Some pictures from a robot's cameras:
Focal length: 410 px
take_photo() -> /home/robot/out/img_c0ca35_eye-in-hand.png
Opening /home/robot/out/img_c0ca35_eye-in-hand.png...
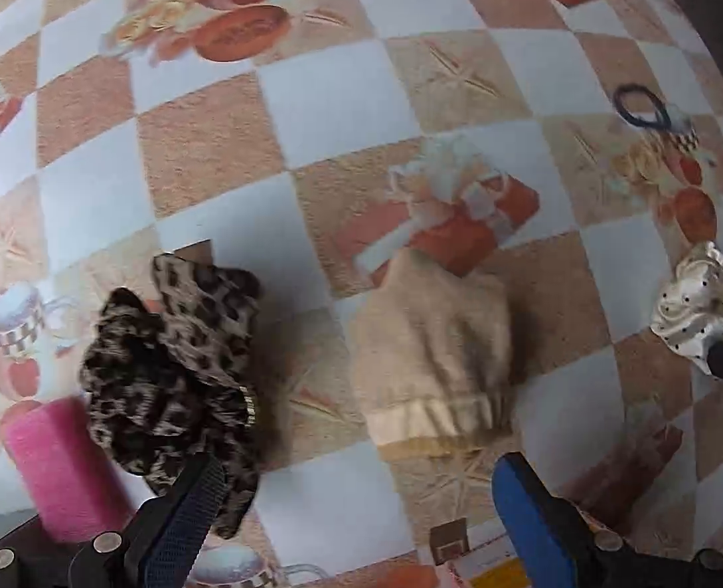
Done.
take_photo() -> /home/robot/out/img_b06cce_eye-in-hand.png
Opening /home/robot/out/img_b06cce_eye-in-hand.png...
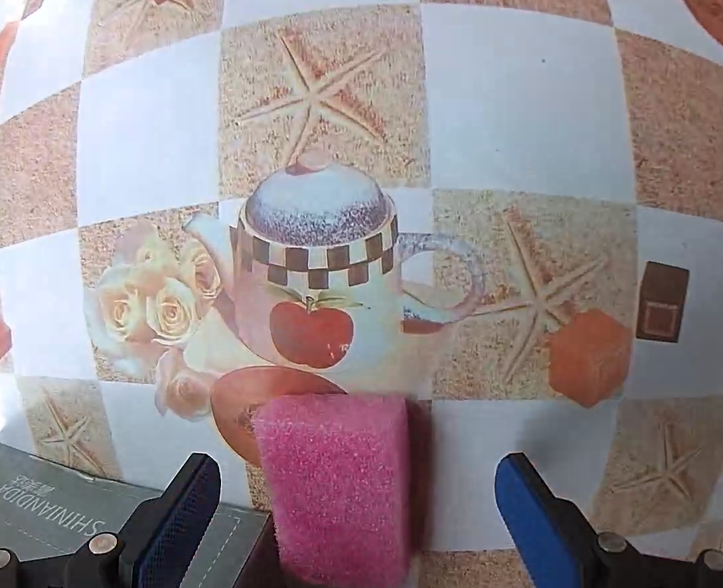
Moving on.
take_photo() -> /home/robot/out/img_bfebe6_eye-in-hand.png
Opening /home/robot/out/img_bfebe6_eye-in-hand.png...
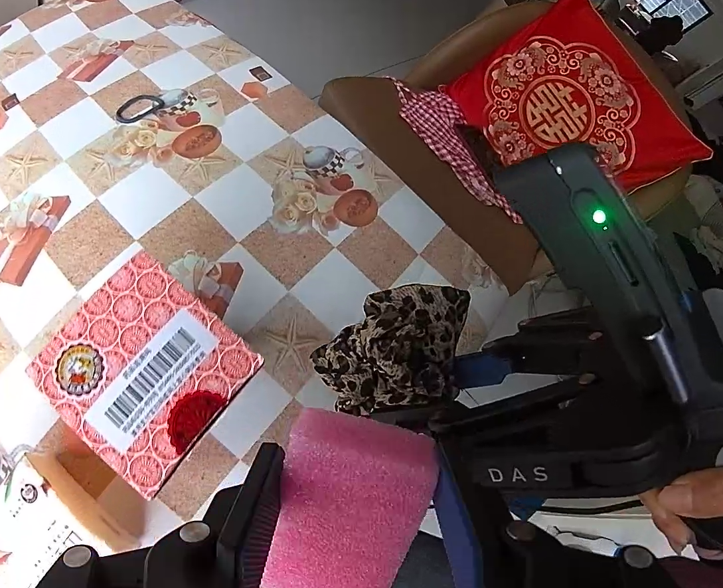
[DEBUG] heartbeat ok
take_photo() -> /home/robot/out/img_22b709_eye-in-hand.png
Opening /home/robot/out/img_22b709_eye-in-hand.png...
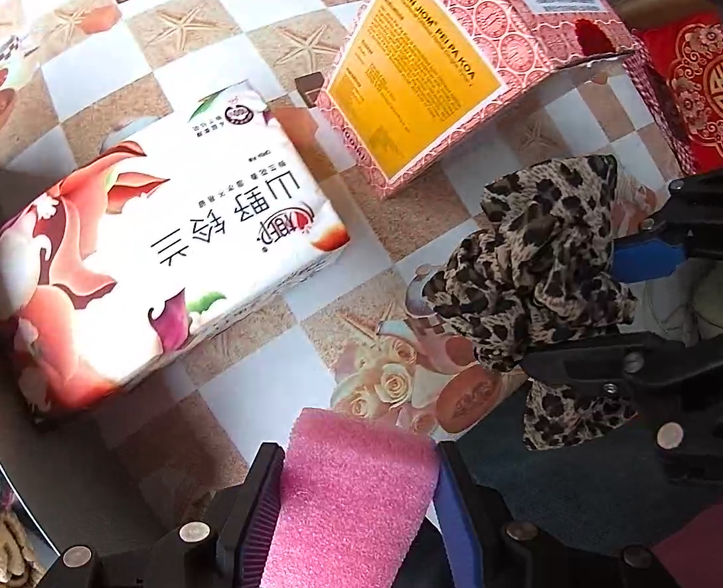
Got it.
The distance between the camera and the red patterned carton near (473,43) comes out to 12.0 cm.
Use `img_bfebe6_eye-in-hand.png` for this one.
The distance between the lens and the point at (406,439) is 10.9 cm.
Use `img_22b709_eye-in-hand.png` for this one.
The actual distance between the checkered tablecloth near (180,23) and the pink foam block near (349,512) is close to 30.1 cm.
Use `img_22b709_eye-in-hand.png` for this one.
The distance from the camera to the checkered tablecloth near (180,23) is 21.7 cm.
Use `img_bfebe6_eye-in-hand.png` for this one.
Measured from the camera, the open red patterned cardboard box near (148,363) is 14.6 cm away.
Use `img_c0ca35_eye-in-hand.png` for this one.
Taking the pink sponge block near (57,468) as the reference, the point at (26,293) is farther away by 2.6 cm.
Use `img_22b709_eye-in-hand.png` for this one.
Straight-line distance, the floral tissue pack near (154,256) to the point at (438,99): 12.7 cm.
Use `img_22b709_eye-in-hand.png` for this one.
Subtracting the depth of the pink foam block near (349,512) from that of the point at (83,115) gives 9.2 cm.
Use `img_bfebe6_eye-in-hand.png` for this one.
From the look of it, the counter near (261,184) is 37.9 cm from the camera.
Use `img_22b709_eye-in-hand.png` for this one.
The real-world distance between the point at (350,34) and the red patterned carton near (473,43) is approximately 7.5 cm.
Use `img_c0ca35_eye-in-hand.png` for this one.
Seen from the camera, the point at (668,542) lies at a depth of 18.5 cm.
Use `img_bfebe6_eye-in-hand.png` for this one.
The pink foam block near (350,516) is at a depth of 10.1 cm.
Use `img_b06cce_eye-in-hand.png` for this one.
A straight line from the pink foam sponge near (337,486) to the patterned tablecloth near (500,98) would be 12.4 cm long.
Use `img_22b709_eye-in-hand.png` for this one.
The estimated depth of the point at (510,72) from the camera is 11.6 cm.
